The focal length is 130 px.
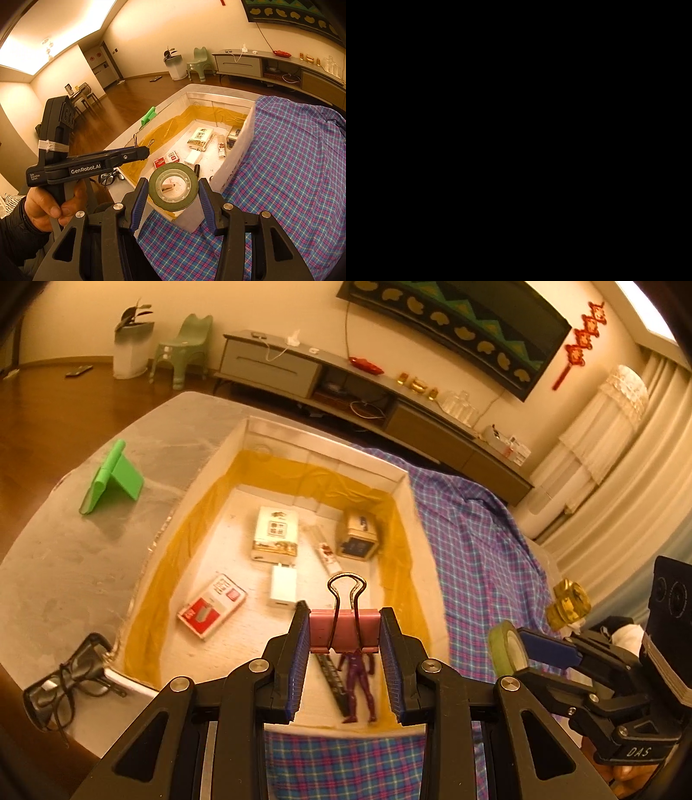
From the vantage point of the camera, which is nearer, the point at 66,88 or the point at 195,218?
the point at 195,218

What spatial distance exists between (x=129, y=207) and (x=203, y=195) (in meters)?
0.06

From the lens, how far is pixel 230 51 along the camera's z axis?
124.7 cm

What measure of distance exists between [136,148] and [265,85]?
183.5cm

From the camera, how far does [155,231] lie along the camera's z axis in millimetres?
257

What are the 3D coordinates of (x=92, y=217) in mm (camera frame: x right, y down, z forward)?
(-52, 46, 65)

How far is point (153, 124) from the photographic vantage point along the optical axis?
0.35 m

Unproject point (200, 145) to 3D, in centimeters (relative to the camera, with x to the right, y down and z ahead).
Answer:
(7.3, -0.1, 35.7)

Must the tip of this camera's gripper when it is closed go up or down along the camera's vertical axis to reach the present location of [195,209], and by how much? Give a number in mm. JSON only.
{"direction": "down", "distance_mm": 59}

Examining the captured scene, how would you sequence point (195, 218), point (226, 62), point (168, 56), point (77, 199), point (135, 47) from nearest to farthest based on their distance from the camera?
1. point (77, 199)
2. point (195, 218)
3. point (226, 62)
4. point (168, 56)
5. point (135, 47)

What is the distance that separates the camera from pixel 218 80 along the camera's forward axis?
1.73 m

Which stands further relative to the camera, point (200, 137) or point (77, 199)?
point (200, 137)

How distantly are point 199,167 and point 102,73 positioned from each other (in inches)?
226.17

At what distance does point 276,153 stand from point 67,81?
4.70 metres

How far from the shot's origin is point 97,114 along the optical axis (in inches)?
107.10

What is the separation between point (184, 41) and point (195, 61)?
1.788ft

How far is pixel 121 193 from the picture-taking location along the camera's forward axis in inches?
14.61

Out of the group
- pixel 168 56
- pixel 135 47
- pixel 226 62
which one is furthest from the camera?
pixel 135 47

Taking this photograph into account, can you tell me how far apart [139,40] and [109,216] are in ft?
11.90

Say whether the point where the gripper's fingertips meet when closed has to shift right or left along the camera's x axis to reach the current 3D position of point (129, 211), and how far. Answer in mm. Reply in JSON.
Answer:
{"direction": "left", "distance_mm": 28}

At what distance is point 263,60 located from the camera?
991 mm

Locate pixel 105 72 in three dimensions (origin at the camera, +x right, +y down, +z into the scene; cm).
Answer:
(-278.1, -300.7, 432.7)

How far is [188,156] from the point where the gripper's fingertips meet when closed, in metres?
0.23

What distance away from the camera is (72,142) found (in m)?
2.27

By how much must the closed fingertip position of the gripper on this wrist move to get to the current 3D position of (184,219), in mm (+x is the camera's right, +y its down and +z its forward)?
(15, 68, 40)

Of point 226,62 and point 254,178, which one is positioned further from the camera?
point 226,62

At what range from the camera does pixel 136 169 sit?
352 millimetres
